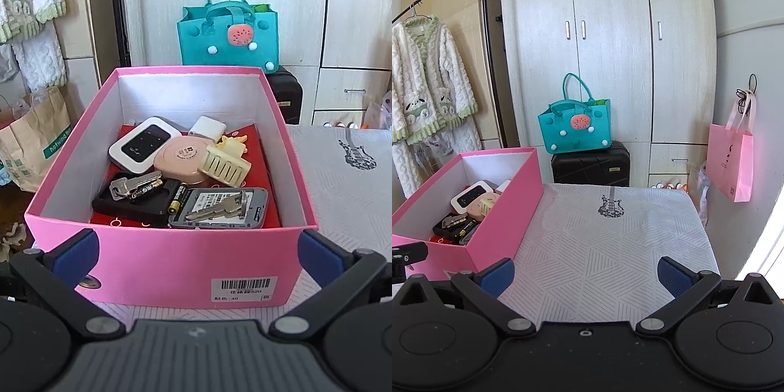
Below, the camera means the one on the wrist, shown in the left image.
depth of the loose key located at [218, 209]
Tell me briefly.
From the viewpoint of this photo, the loose key located at [218, 209] is 12.6 inches away.
Looking at this photo, what's the depth of pixel [219, 191]? Tell me briefly.
The z-distance from the camera to pixel [219, 191] is 13.6 inches.
is pixel [229, 127] more distant from the lens than pixel [312, 283]
(Y/N)
Y
